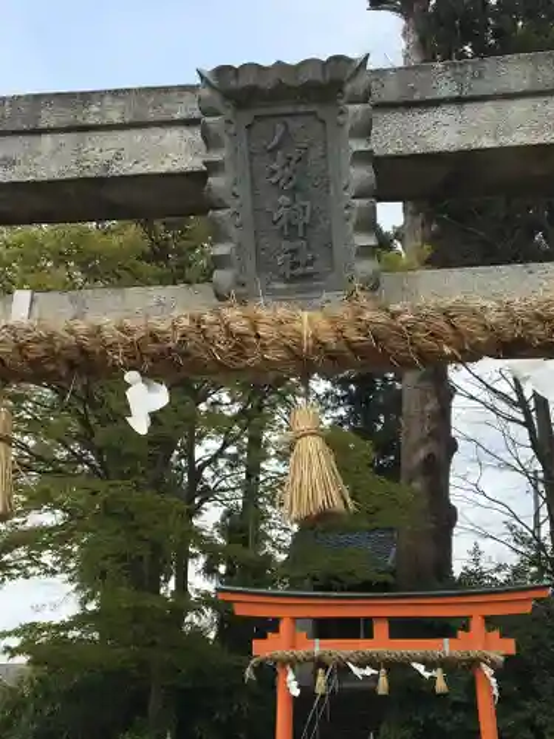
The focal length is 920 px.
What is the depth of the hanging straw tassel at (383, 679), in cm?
971.5
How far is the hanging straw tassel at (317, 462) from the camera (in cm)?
226.9
